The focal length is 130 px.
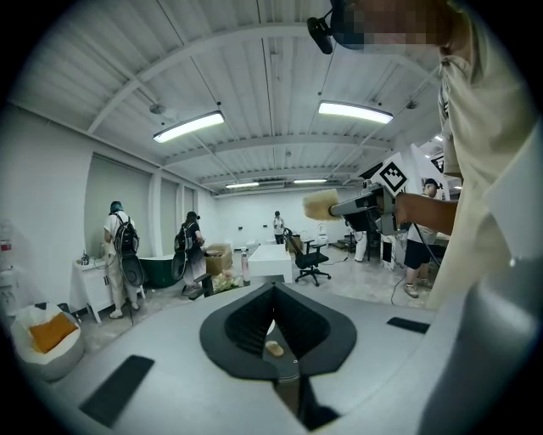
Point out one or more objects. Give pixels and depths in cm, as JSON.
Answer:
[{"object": "pale yellow fluffy scrubber", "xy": [321, 205], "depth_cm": 29.7}]

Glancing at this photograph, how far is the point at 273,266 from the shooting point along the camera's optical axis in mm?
2087

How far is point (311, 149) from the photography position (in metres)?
2.883

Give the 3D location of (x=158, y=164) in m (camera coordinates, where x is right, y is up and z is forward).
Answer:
(-2.656, 1.288, 2.304)

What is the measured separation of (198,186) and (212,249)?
2.584 m

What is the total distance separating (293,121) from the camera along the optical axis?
193.3 cm

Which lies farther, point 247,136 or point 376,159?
point 376,159

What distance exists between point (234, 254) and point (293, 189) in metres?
3.486

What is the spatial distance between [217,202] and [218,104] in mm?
4262

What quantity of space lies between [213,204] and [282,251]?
385.1 centimetres

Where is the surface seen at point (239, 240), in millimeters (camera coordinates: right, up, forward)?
(-1310, -901, 5188)

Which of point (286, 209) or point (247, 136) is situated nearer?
point (247, 136)

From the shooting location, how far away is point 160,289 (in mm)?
1912

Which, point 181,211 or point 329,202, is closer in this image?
point 329,202

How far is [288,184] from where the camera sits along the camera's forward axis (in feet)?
16.017

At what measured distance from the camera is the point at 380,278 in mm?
1880

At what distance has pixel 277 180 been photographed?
461.7 centimetres

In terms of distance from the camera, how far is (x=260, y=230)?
5.143 meters
